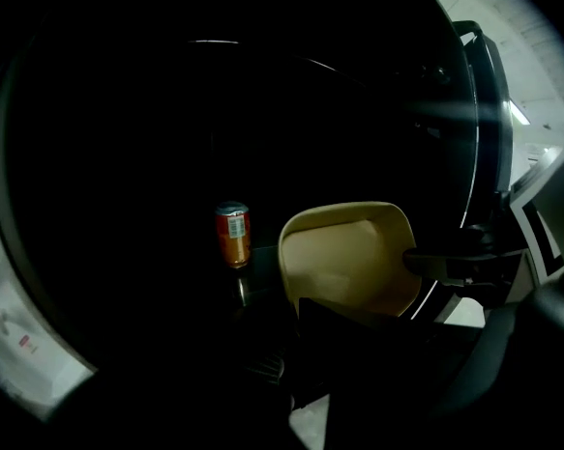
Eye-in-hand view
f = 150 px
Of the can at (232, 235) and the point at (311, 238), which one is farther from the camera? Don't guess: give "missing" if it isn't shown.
can at (232, 235)

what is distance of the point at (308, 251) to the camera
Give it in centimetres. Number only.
16.4

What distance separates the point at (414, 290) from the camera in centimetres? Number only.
12.6

